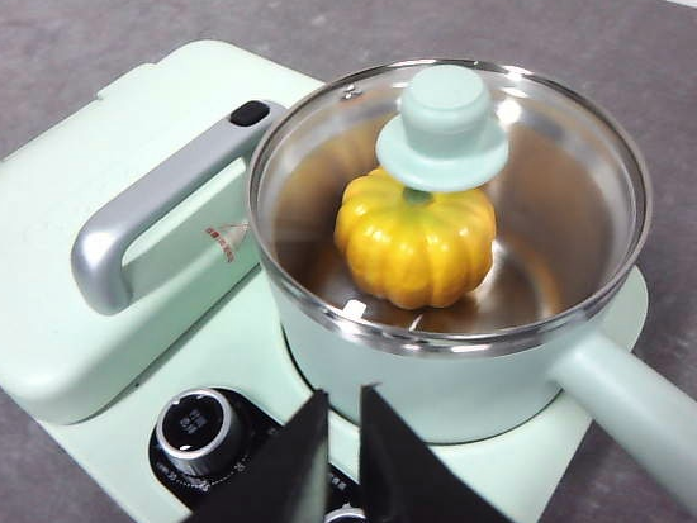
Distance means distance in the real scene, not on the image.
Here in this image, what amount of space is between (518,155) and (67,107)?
440 mm

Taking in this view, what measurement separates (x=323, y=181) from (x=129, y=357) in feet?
0.41

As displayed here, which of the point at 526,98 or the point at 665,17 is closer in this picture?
the point at 526,98

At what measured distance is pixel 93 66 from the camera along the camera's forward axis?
576 mm

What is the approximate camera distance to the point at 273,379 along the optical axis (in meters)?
0.28

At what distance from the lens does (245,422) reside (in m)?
0.27

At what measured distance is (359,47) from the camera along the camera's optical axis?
0.57 meters

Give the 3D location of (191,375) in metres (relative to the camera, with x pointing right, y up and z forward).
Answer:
(-0.078, -0.057, 0.284)

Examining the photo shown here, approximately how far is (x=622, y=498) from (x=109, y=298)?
0.885 ft

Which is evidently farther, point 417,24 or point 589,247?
point 417,24

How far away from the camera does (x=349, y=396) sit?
245 millimetres

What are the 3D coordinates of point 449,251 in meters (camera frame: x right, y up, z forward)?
(0.047, 0.005, 0.267)

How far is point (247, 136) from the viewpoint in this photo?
28.9 cm

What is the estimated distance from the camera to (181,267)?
28.5 centimetres

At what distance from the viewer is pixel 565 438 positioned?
9.99 inches

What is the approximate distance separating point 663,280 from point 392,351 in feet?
0.84

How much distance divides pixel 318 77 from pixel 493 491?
0.41 metres

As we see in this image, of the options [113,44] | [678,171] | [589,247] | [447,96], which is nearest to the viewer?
[447,96]

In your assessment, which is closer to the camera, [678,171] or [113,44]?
[678,171]

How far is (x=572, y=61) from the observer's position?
526 millimetres

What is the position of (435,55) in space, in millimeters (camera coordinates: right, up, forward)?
(82, 196, 549)

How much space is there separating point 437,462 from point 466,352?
4.14 inches

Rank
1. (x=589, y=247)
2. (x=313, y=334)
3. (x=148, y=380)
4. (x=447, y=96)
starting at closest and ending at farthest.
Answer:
(x=447, y=96), (x=313, y=334), (x=589, y=247), (x=148, y=380)
